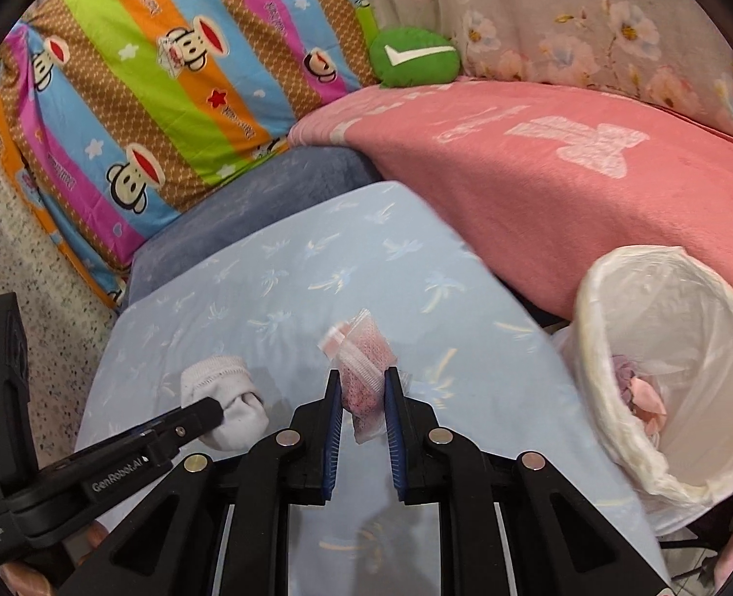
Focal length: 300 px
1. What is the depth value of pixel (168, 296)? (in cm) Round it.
46 cm from the camera.
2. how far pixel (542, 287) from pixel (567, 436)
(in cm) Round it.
Just about 31 cm.
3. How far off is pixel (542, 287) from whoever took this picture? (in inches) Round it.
Looks like 16 in.
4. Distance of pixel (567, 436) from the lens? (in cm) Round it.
It's 15 cm away.
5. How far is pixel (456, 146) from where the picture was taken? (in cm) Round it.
The depth is 42 cm.
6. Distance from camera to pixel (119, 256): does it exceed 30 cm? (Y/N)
Y.
